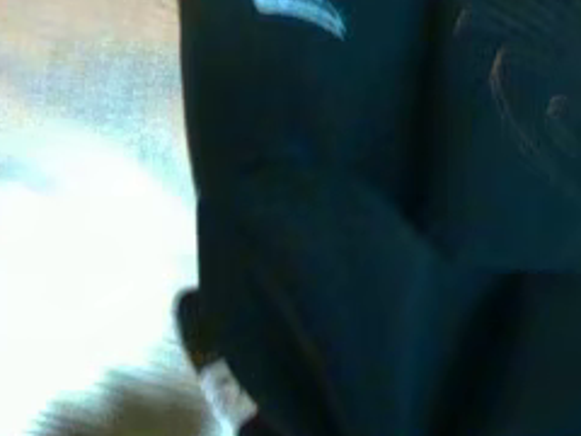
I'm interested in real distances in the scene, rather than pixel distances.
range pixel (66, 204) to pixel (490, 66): 16 cm
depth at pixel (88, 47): 29 cm
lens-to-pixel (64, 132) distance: 29 cm
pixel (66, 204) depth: 30 cm
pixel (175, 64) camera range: 29 cm
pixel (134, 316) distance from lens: 31 cm
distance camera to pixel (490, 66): 27 cm
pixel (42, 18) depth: 29 cm
